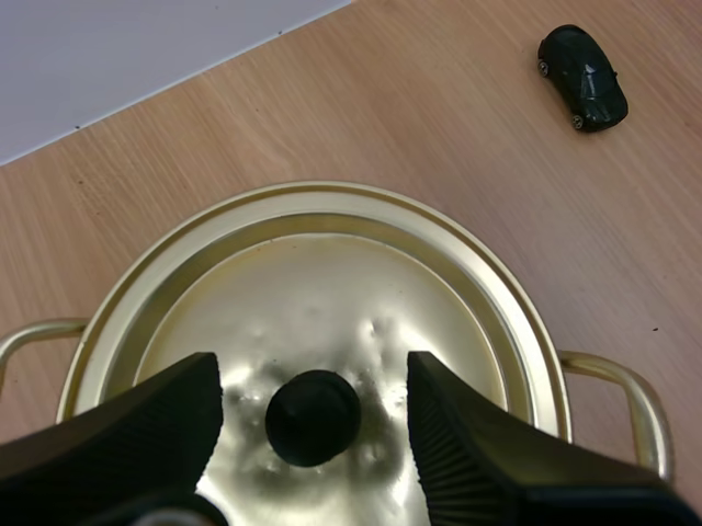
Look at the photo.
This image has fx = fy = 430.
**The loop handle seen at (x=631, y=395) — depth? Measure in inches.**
About 5.0 inches from the camera.

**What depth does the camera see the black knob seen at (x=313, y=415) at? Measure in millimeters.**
The depth is 115 millimeters.

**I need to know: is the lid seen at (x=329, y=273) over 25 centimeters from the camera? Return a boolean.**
False

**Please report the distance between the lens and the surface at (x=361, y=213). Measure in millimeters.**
It's 163 millimeters away.

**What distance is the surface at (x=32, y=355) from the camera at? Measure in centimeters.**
About 22.1 centimeters.

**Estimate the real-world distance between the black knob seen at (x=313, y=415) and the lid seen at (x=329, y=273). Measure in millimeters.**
Best guess: 59 millimeters.

